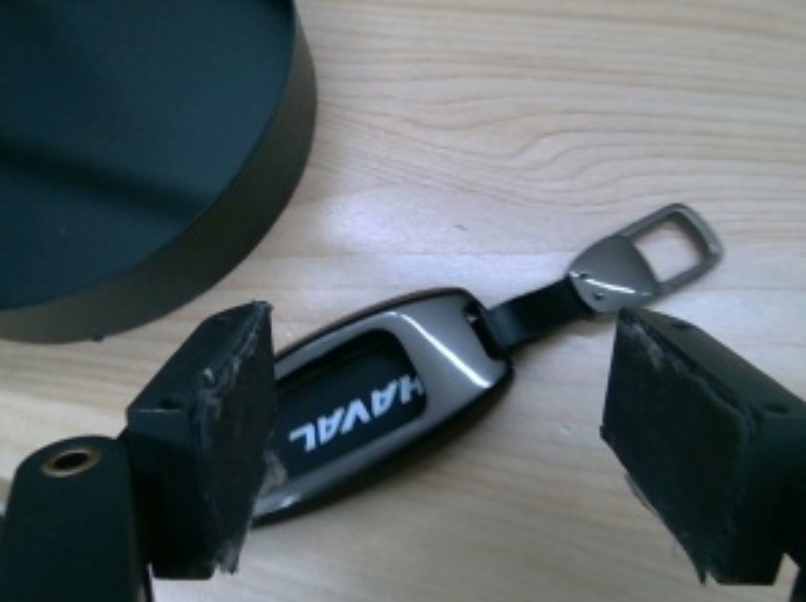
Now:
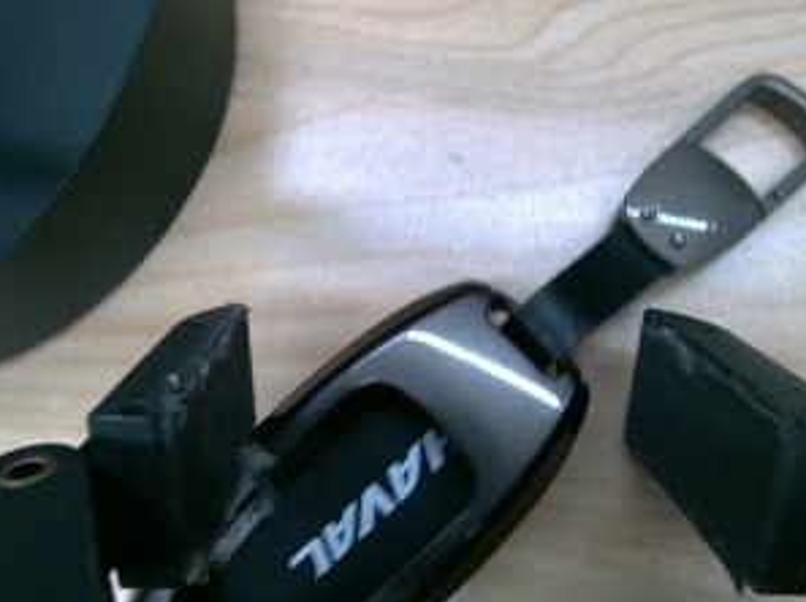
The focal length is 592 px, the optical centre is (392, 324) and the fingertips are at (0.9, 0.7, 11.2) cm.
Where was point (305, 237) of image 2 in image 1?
[349, 269]
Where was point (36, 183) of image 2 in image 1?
[161, 210]
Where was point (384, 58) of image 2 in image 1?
[417, 153]
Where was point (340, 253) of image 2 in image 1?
[373, 282]
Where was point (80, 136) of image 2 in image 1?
[208, 182]
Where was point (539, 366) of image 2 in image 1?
[488, 352]
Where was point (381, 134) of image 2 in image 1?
[410, 205]
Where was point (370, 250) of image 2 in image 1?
[395, 283]
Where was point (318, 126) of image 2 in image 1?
[366, 194]
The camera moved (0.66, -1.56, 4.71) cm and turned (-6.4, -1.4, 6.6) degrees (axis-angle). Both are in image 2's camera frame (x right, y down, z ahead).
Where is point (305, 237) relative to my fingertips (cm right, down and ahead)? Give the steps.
In image 1: (349, 269)
Lens distortion: small
With the camera's turn undone = (349, 269) rotated by (6.4, 1.4, -6.6) degrees = (353, 206)
Shift in x = 353 − 305 = 48 px
Pixels from centre = 353 − 392 = -39 px
Depth = (focal length × move right − pixels from centre × move ahead) / shift = (592 × 0.66 − (-39) × 4.71) / 48 = (390.72 − (-183.69)) / 48 = 574.41 / 48 = 12.0 cm
Right of the camera = (x − centre x) × depth / focal length = (305 − 392) × 12.0 / 592 = -1.8 cm
Down from the camera = (y − centre y) × depth / focal length = (237 − 324) × 12.0 / 592 = -1.8 cm
From the fingertips = (right, down, depth) − fingertips = (-1.8, -1.8, 12.0) − (0.9, 0.7, 11.2) = (-2.7, -2.5, 0.8) cm
Would closing now pinch that exact spot? no
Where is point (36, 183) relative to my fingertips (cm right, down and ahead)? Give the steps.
In image 1: (161, 210)
Lens distortion: small
With the camera's turn undone = (161, 210) rotated by (6.4, 1.4, -6.6) degrees = (156, 169)
Shift in x = 156 − 36 = 120 px
Pixels from centre = 156 − 392 = -236 px
Depth = (focal length × move right − pixels from centre × move ahead) / shift = (592 × 0.66 − (-236) × 4.71) / 120 = (390.72 − (-1111.56)) / 120 = 1502.28 / 120 = 12.5 cm
Right of the camera = (x − centre x) × depth / focal length = (36 − 392) × 12.5 / 592 = -7.5 cm
Down from the camera = (y − centre y) × depth / focal length = (183 − 324) × 12.5 / 592 = -3.0 cm
From the fingertips = (right, down, depth) − fingertips = (-7.5, -3.0, 12.5) − (0.9, 0.7, 11.2) = (-8.4, -3.7, 1.3) cm
Would closing now pinch that exact spot? no
